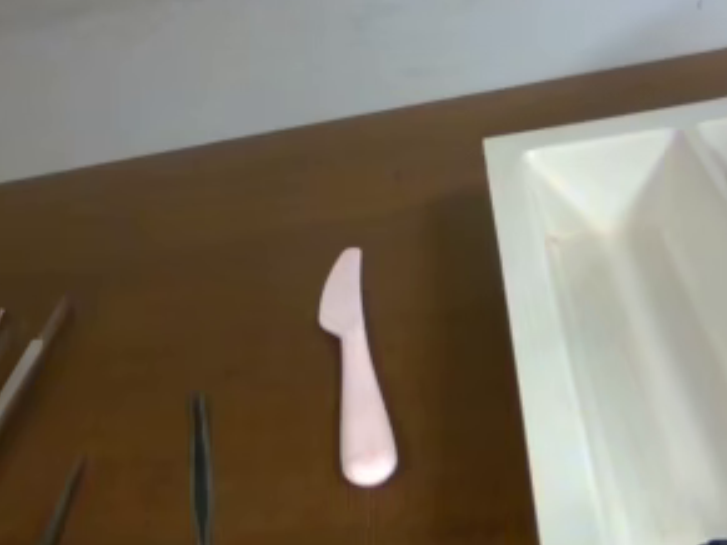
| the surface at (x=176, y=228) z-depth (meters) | 0.517 |
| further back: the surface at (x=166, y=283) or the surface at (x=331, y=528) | surface at (x=166, y=283) |
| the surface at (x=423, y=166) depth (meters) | 0.511 |
